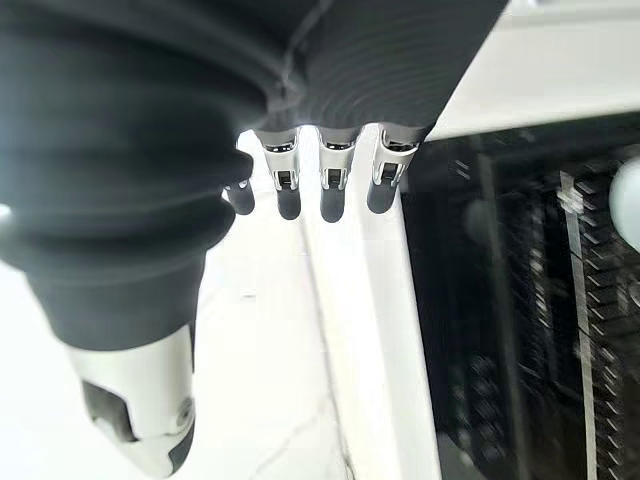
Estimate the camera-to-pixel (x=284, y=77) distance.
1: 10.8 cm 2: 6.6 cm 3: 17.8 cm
2
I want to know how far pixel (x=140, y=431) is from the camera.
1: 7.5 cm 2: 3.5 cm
1
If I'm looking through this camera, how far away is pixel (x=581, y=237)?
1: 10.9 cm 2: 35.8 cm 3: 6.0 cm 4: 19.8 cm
2
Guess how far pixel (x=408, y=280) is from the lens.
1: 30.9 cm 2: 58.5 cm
1
